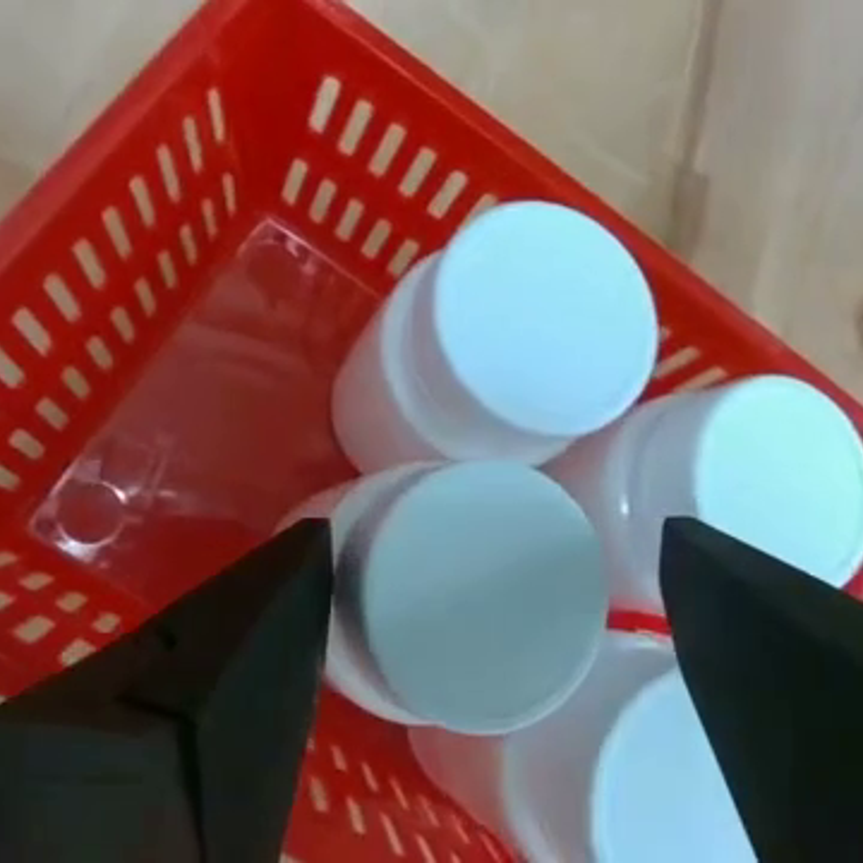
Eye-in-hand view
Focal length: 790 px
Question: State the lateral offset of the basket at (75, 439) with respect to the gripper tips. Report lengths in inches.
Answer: 3.2 in to the left.

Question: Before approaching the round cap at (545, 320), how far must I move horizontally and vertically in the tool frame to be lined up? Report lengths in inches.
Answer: 0.2 in to the right, 1.2 in up.

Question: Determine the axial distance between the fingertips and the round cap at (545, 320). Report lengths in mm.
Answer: 16 mm.

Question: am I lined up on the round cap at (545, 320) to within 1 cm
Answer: No.

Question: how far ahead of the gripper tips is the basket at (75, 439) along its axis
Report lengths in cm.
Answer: 4.2 cm.

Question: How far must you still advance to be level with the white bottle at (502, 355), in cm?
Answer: 1.2 cm.

